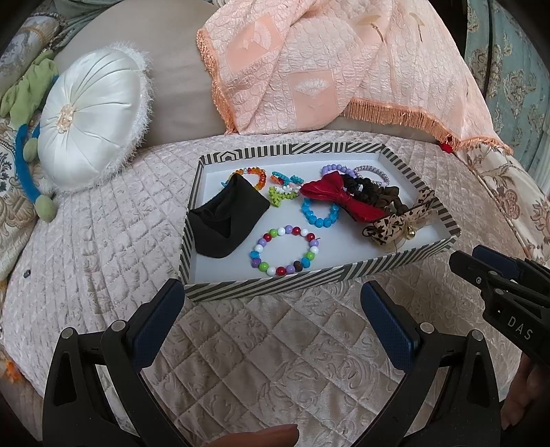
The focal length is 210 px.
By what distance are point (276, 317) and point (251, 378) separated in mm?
60

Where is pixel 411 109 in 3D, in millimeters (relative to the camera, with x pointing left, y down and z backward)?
(-348, -290, -386)

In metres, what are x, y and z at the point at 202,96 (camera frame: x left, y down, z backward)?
(0.165, -0.308, -0.419)

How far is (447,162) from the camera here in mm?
387

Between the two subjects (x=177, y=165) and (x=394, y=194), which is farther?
(x=177, y=165)

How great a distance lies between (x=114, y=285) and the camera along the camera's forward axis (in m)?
0.197

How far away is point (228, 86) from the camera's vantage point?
37.0cm

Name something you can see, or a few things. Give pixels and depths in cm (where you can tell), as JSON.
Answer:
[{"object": "quilt", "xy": [103, 240], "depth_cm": 24.7}, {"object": "multicolored bead bracelet", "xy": [284, 250]}]

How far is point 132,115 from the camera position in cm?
32.4

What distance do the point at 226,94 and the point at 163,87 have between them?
17.6cm

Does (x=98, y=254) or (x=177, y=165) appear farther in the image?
(x=177, y=165)

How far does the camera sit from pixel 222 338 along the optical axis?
164 mm

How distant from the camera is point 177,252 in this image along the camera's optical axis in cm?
23.3

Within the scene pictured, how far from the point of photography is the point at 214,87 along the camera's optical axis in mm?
364

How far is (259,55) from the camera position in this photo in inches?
13.27

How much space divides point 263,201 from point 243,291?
10.4cm

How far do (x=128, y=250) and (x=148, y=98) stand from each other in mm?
334

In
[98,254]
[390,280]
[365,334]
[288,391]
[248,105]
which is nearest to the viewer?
[288,391]
